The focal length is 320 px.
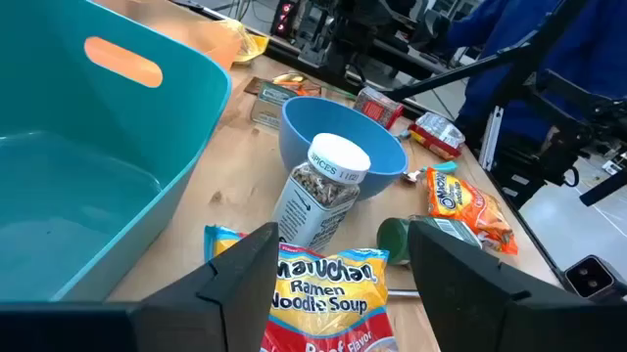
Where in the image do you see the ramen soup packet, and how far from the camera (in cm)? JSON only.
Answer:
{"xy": [328, 299], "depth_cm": 18.8}

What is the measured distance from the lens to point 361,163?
8.66 inches

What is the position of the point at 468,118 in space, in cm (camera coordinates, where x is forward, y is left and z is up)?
(78.3, -37.8, 15.0)

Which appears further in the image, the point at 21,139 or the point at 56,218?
the point at 21,139

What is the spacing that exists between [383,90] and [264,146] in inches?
16.79

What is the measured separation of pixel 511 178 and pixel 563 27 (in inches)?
13.57

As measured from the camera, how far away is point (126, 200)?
245mm

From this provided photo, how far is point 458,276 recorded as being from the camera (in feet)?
0.247

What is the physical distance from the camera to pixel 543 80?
68.4 centimetres

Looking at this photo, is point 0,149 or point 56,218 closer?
point 56,218

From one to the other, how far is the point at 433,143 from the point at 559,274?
289 mm

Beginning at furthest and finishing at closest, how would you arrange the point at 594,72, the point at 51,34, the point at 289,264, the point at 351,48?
1. the point at 594,72
2. the point at 351,48
3. the point at 51,34
4. the point at 289,264

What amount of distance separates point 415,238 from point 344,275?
116 millimetres

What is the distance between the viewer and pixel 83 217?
221 mm

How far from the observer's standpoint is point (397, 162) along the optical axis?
361mm

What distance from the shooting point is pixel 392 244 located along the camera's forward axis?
306 millimetres

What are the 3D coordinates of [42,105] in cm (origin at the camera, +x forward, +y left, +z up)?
(24.9, 21.7, 5.9)

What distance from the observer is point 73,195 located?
0.232 metres

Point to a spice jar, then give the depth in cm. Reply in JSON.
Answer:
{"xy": [323, 191], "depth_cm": 21.9}
